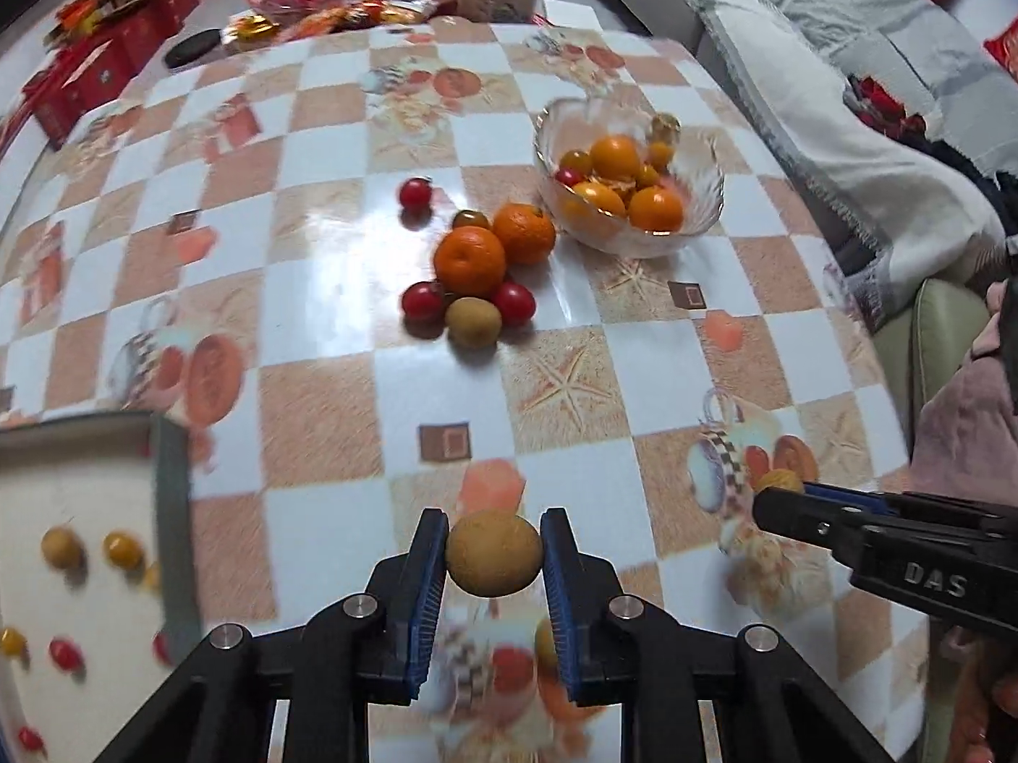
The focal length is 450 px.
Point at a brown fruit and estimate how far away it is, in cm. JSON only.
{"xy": [492, 547], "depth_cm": 10.5}
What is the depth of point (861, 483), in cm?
22.6
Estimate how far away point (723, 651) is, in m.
0.07
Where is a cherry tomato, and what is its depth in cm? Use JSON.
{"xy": [512, 299], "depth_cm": 22.0}
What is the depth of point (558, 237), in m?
0.26
